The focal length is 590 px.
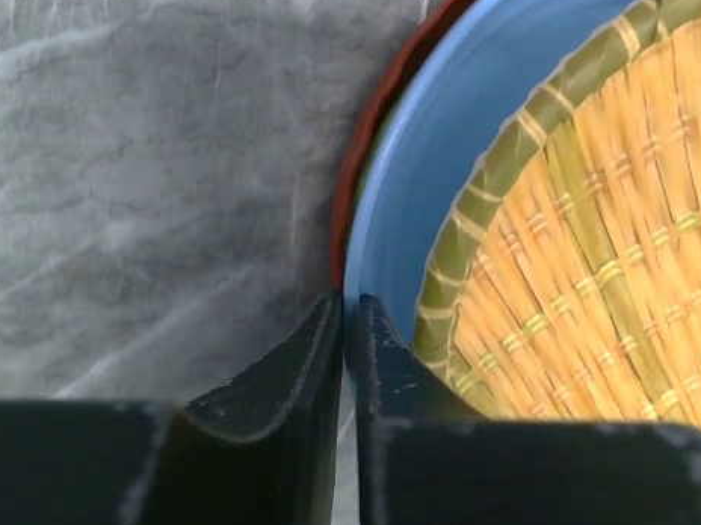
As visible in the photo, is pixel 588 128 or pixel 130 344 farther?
pixel 130 344

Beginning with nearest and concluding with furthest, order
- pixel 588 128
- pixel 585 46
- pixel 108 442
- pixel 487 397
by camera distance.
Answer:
1. pixel 108 442
2. pixel 585 46
3. pixel 588 128
4. pixel 487 397

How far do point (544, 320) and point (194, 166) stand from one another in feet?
0.31

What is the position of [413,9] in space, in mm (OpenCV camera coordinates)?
(18, -72, 165)

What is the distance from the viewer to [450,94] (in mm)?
146

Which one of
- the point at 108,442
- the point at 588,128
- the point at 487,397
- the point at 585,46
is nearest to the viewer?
the point at 108,442

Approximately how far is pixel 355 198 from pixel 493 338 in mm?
50

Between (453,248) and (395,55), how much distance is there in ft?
0.24

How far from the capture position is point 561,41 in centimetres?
15.6

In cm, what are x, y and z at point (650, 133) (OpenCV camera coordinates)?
(6.8, -2.9, 13.0)

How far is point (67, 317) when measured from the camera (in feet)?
0.47

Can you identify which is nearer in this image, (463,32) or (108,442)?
(108,442)

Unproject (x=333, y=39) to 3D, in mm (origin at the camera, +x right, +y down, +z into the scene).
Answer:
(-5, -60, 156)

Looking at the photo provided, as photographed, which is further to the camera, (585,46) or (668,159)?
(668,159)

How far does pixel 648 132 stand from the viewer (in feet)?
0.42

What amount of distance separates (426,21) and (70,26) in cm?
9.0

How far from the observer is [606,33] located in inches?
4.12

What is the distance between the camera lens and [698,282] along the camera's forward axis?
0.15 m

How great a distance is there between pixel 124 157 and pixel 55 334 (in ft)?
0.15

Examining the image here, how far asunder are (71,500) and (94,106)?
0.12m

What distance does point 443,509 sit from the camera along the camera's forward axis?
31 millimetres

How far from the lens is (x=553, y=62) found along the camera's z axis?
0.16m

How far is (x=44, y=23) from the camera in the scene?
0.407 feet
